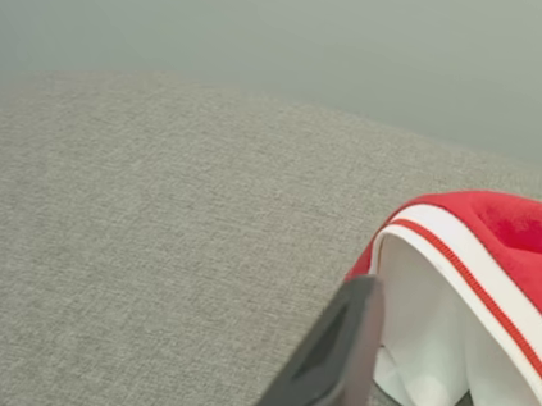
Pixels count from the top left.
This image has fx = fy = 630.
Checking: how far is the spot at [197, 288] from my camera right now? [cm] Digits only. 27.9
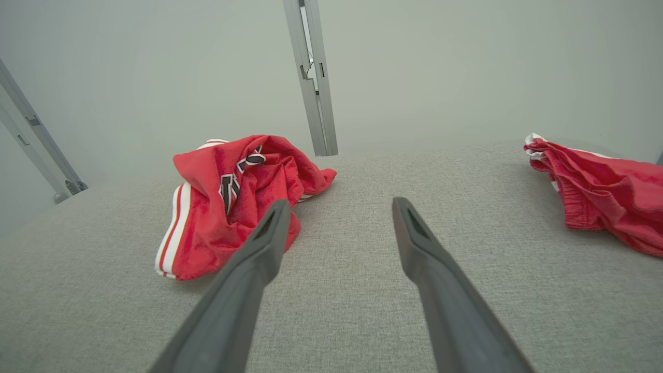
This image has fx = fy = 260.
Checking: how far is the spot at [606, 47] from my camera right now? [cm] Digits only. 56.0
